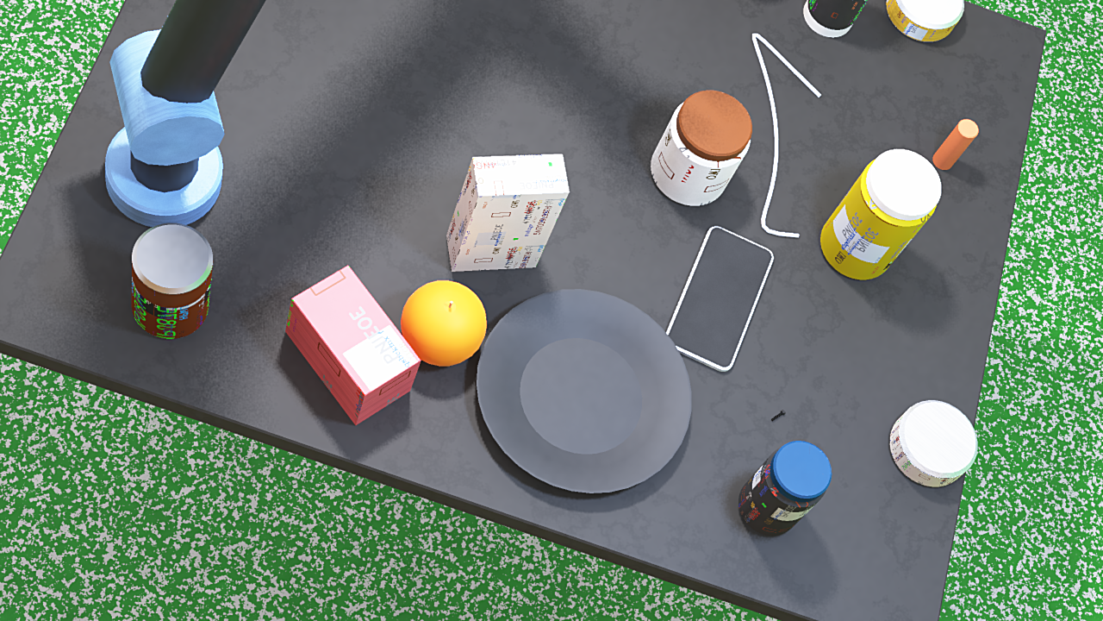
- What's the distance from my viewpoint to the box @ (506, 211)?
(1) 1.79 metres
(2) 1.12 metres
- (1) 1.79 metres
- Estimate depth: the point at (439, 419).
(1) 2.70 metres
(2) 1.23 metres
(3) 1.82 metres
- (3) 1.82 metres
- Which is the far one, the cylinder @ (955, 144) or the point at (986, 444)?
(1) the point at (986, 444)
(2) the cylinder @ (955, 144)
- (1) the point at (986, 444)
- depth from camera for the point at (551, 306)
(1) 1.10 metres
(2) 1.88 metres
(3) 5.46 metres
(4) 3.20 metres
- (2) 1.88 metres
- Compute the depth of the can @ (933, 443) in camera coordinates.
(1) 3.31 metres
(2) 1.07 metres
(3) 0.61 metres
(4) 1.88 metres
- (4) 1.88 metres
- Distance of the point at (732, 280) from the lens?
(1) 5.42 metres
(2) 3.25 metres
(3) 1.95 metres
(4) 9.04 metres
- (3) 1.95 metres
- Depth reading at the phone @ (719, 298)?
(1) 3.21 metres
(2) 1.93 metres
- (2) 1.93 metres
